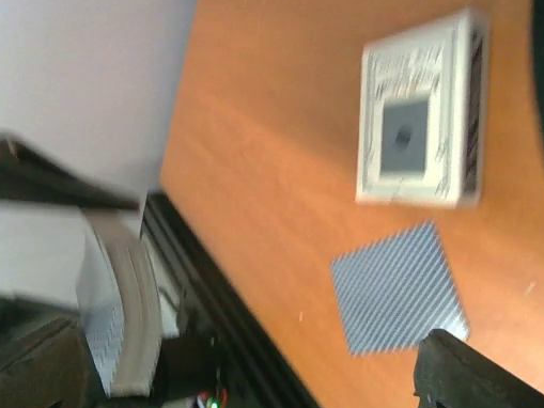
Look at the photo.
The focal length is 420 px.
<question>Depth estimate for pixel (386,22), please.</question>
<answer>About 26.0 cm</answer>
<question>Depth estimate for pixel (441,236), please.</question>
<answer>About 22.5 cm</answer>
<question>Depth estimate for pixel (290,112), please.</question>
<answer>About 33.9 cm</answer>
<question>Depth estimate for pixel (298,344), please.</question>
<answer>About 32.0 cm</answer>
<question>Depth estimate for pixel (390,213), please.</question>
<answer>About 25.4 cm</answer>
